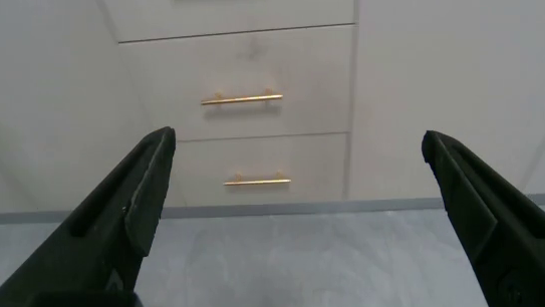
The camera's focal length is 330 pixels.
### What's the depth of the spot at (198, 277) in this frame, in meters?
About 0.856 m

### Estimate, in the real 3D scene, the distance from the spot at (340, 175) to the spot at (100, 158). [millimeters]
About 598 mm

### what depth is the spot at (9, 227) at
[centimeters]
About 102.9 cm

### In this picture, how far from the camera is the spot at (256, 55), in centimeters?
About 61.5 cm

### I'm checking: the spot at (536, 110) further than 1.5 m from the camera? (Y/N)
N

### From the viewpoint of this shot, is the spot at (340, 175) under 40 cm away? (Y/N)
N

